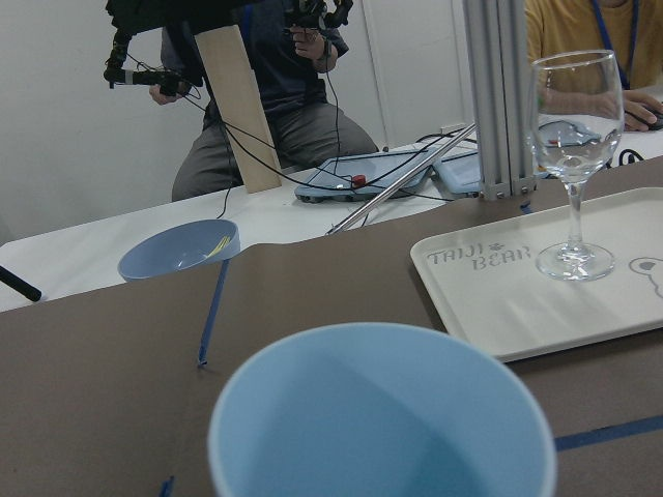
- I'd like the distance from the camera to pixel (x=628, y=305). In centimetres, please.
- 40.8 cm
- depth of pixel (x=609, y=406)
In centimetres, please.
- 32.7 cm
- Measure how far pixel (x=600, y=309) and pixel (x=635, y=408) are from each other. In centimetres, please.
- 11.2 cm
- I'd like the distance from the camera to pixel (x=635, y=408). In centimetres, please.
- 32.1 cm
